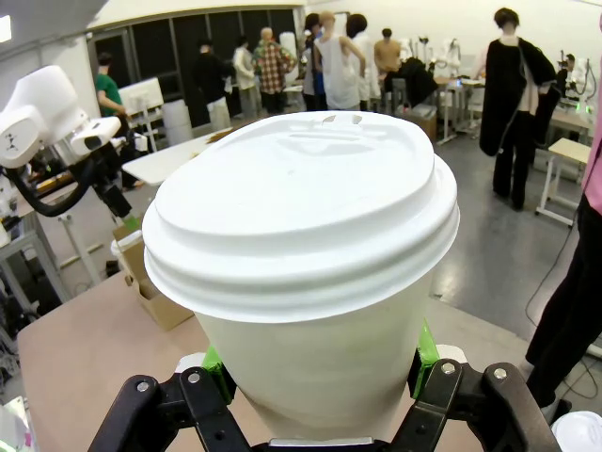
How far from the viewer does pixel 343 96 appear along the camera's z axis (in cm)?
300.2

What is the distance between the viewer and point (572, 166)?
3.038 m

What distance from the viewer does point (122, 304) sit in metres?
0.759

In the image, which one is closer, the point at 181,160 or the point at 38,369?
the point at 38,369

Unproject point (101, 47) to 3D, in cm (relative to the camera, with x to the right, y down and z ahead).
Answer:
(-342.0, -318.5, 452.2)

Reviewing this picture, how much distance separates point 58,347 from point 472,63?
16.811ft

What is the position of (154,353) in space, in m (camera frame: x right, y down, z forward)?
(-0.293, 0.239, 0.616)

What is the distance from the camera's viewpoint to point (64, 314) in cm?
73.5

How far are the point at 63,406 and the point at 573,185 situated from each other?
4.210m

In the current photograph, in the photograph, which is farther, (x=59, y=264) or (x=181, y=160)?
(x=59, y=264)

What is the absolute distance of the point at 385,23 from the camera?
4.477 metres

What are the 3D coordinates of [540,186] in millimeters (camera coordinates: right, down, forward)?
(2439, -482, 2881)

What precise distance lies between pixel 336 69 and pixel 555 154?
2.044 metres

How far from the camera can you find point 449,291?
6.195ft

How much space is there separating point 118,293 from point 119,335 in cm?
16.6

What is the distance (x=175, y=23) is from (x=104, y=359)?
641.4 centimetres

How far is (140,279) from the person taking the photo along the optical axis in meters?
0.684

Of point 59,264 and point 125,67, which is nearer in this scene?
point 59,264

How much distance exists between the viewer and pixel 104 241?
2877mm

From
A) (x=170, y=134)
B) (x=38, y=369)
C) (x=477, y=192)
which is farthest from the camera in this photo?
(x=170, y=134)

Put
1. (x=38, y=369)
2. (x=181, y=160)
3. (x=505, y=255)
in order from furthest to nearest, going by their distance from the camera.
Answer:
1. (x=505, y=255)
2. (x=181, y=160)
3. (x=38, y=369)

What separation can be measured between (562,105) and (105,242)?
553.0 centimetres

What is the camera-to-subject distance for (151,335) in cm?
66.1
